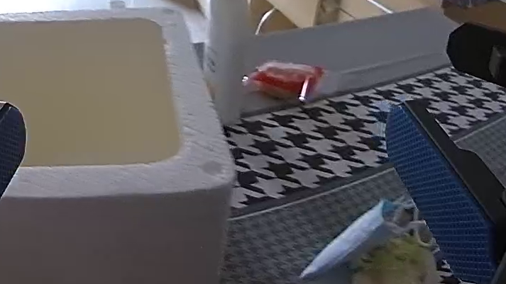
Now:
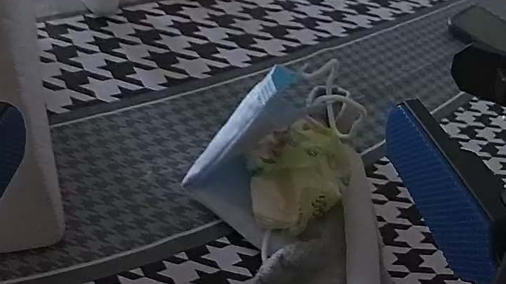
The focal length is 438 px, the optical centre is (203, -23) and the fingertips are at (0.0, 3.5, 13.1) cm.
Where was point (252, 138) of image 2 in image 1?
[358, 250]
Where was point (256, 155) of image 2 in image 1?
[358, 257]
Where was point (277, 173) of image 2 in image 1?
[373, 272]
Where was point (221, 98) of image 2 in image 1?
[328, 205]
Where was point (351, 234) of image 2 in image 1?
out of view
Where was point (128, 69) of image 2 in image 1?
[251, 178]
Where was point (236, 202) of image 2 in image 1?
out of view
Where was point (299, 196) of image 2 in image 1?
out of view
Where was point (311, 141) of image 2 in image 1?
[400, 249]
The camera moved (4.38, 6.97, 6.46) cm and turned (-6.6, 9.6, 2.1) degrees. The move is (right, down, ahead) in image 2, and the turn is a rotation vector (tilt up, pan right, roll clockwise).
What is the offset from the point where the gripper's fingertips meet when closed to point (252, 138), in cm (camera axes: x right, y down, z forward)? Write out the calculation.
Match in image 1: (358, 250)
Lens distortion: too large to triangulate
Estimated depth ≈ 20.1 cm
Right of the camera ≈ 2.4 cm
Down from the camera ≈ 7.8 cm
From the fingertips = (right, down, depth) - fingertips = (2.4, 7.8, 20.1) - (0.0, 3.5, 13.1) = (2.4, 4.3, 7.0) cm
Would closing now pinch that exact spot? no
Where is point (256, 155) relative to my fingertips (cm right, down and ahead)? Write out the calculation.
Match in image 1: (358, 257)
Lens distortion: too large to triangulate
Estimated depth ≈ 23.2 cm
Right of the camera ≈ 3.0 cm
Down from the camera ≈ 10.1 cm
From the fingertips = (right, down, depth) - fingertips = (3.0, 10.1, 23.2) - (0.0, 3.5, 13.1) = (3.0, 6.6, 10.1) cm
Would closing now pinch that exact spot? no
